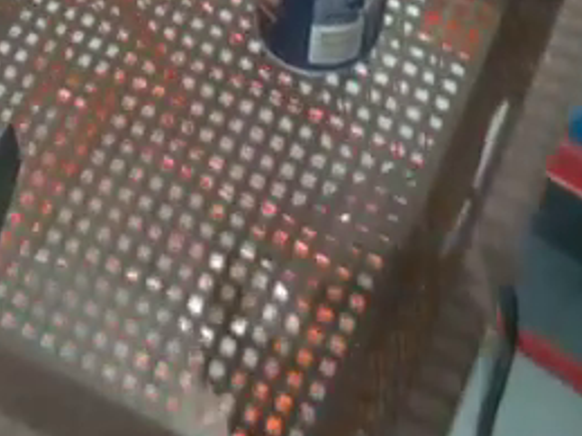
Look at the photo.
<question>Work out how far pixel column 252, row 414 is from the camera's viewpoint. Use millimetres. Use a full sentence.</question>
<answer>Relative to the camera, pixel column 252, row 414 sits at a depth of 316 mm.</answer>
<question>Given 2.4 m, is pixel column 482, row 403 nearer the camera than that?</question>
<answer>yes</answer>
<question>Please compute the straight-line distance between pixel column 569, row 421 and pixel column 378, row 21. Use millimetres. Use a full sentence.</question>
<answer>The distance from pixel column 569, row 421 to pixel column 378, row 21 is 898 mm.</answer>
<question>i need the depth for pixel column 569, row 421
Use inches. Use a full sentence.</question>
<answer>The range from the camera to pixel column 569, row 421 is 42.5 in.</answer>
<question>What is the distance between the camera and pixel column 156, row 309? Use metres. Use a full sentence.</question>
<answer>The range from the camera to pixel column 156, row 309 is 0.332 m.</answer>
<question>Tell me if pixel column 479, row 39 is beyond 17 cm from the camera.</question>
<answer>yes</answer>
